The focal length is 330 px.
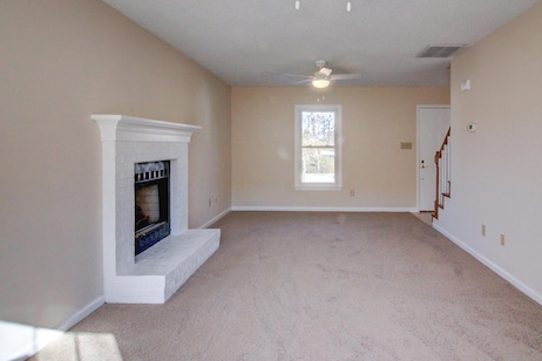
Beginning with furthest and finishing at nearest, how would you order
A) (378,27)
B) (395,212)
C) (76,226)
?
(395,212)
(378,27)
(76,226)

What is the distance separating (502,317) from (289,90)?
205 inches

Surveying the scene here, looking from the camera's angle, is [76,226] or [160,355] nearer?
[160,355]

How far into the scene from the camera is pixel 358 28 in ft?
10.8

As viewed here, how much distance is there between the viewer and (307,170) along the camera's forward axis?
22.6ft

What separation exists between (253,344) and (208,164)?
3645mm

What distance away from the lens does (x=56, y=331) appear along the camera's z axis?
2376 mm

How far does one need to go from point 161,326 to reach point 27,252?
1006 millimetres

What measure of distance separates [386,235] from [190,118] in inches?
131

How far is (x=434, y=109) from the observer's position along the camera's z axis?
257 inches

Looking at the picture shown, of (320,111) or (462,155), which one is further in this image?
(320,111)

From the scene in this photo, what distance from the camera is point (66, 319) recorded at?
247 centimetres

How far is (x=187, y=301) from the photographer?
2897 mm

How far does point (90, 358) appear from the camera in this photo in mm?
2148

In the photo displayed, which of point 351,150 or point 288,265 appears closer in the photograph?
point 288,265

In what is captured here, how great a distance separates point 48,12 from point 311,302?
2.89 metres

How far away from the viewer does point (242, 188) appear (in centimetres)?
699

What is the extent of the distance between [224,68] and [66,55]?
2.98 metres

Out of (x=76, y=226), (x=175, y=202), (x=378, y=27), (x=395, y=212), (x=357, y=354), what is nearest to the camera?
(x=357, y=354)

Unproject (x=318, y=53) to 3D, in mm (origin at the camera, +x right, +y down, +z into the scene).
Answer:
(624, -1666, 4222)

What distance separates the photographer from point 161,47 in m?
3.73

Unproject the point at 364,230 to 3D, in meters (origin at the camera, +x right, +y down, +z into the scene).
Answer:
(1.48, 0.77, 5.26)

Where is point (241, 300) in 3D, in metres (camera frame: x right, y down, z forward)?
(-0.25, 1.01, 2.91)
